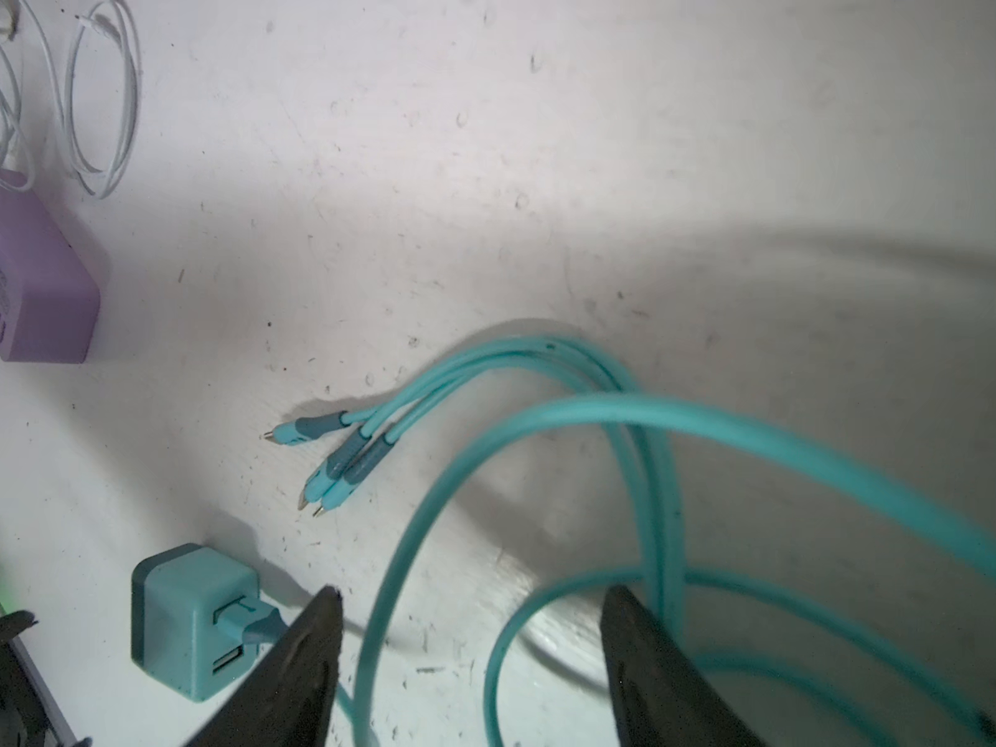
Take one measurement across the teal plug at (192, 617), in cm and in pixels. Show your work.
True span ≈ 5.8 cm
Opposite edges: (132, 658), (257, 575)
Span in the image = √((257 − 132)² + (658 − 575)²) = 150 px
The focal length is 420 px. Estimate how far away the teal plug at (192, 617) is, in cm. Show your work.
Distance = focal length × true span ÷ span in the image = 420 × 5.8 ÷ 150 = 16.2 cm
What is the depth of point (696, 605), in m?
0.10
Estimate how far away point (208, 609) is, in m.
0.15
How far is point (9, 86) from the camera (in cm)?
29.9
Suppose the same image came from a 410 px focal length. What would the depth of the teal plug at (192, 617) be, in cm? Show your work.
Distance = focal length × true span ÷ span in the image = 410 × 5.8 ÷ 150 = 15.9 cm
